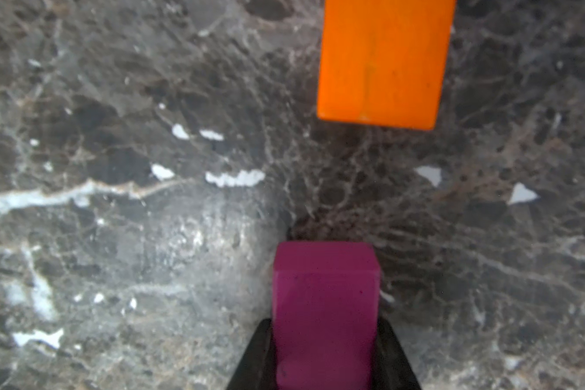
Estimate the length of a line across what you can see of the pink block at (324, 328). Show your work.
Physical size ≈ 2.8 cm
Opposite edges: (272, 328), (375, 328)
Size in the image = 375 - 272 = 103 px
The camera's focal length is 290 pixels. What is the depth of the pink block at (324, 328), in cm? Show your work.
Distance = focal length × physical size / size in the image = 290 × 2.8 / 103 = 7.9 cm
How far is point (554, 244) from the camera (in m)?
0.09
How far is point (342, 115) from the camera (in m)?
0.07
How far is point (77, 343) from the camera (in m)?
0.10
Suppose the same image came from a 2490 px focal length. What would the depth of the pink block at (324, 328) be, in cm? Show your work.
Distance = focal length × physical size / size in the image = 2490 × 2.8 / 103 = 67.7 cm
